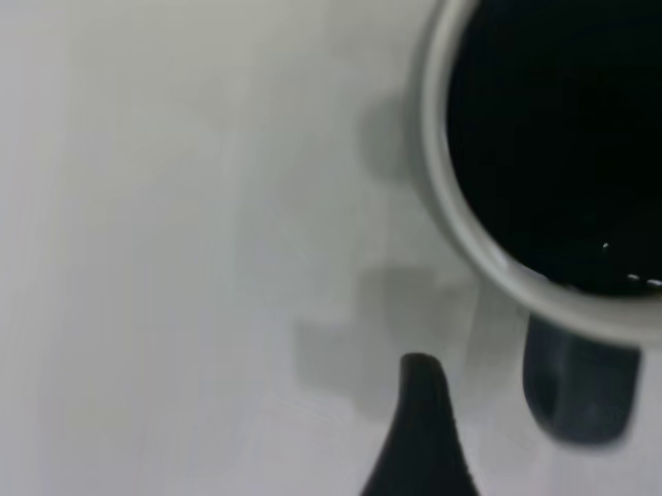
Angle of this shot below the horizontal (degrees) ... 76
